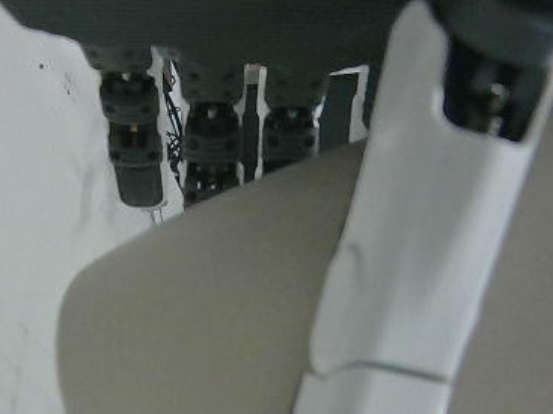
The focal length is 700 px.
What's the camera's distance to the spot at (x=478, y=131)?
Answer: 0.074 metres or so.
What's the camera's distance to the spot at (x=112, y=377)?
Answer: 0.122 metres or so.
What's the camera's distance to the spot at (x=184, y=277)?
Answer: 0.118 metres or so.
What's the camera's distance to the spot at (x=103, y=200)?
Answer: 0.542 metres or so.
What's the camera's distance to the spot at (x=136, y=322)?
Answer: 0.120 metres or so.
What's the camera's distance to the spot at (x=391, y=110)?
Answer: 0.077 metres or so.
